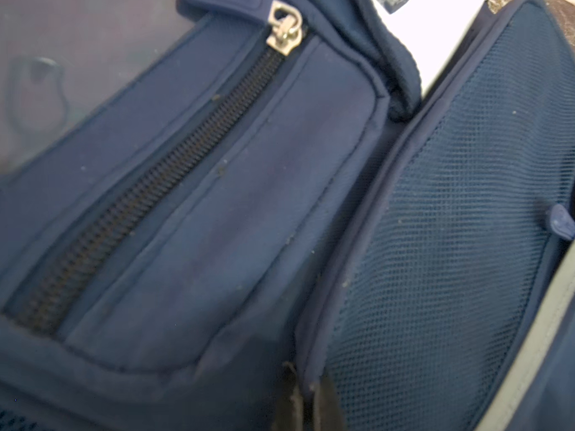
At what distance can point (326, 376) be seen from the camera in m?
0.086

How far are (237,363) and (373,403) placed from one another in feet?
0.171

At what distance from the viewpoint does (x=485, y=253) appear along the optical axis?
11.9 centimetres

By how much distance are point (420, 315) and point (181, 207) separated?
0.310 feet

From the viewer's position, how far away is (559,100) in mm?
159

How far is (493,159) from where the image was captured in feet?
0.411

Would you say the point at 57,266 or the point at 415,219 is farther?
the point at 415,219

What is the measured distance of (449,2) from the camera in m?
0.138

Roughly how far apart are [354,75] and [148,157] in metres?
0.082

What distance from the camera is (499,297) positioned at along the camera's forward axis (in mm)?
121

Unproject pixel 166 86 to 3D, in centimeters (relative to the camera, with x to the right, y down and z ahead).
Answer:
(-4.1, -4.1, 10.0)

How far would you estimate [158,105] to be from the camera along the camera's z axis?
0.319ft

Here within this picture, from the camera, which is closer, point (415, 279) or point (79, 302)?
point (79, 302)

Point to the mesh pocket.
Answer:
(457, 234)

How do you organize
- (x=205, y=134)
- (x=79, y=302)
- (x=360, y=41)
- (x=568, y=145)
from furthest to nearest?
1. (x=568, y=145)
2. (x=360, y=41)
3. (x=205, y=134)
4. (x=79, y=302)

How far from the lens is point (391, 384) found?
10.1 cm

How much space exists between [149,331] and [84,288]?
0.064ft

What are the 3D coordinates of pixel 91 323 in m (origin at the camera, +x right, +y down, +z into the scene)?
(-0.051, 0.027, 0.076)
